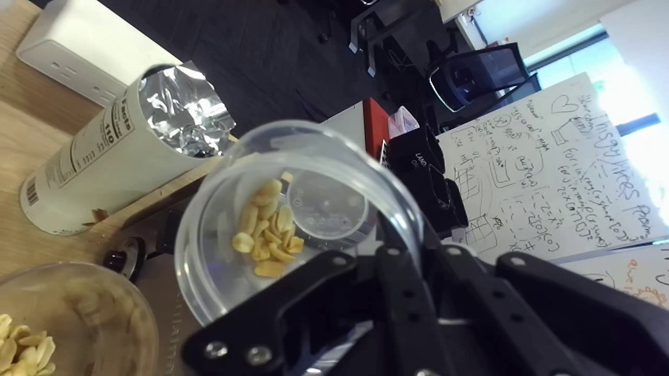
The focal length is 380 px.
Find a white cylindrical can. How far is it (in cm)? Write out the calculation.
Position in the image: (117, 162)
Edge pixels: (76, 135), (128, 204)
Span in pixels = √((128 − 76)² + (204 − 135)²) = 86 px
Actual span ≈ 5.9 cm
Depth = focal length × actual span / span in pixels = 380 × 5.9 / 86 = 26.1 cm
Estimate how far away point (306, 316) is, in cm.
10.2
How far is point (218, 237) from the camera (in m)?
0.166
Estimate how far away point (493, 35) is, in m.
4.185
